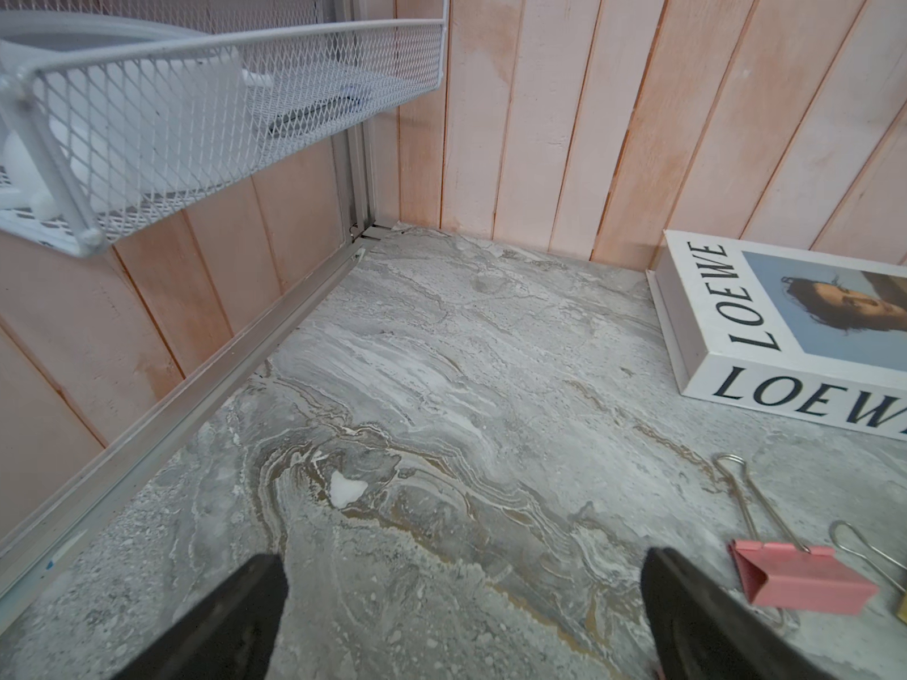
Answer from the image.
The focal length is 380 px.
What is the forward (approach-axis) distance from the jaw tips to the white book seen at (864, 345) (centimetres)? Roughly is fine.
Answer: approximately 17 centimetres
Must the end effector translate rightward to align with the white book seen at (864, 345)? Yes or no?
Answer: yes
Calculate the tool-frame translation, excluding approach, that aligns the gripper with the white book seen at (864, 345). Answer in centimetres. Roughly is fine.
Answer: 27 centimetres to the right; 3 centimetres down
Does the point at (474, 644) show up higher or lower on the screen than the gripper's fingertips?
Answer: lower
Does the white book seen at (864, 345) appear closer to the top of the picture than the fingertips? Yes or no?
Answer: yes
